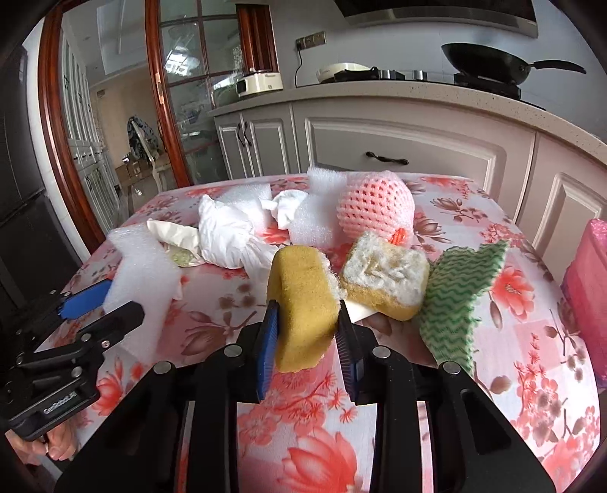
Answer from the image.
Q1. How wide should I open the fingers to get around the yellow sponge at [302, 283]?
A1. Somewhere near 0.029 metres.

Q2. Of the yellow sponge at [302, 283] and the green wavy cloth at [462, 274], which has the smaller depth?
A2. The yellow sponge, it seems.

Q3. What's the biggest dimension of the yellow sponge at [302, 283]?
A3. Probably 0.071 metres.

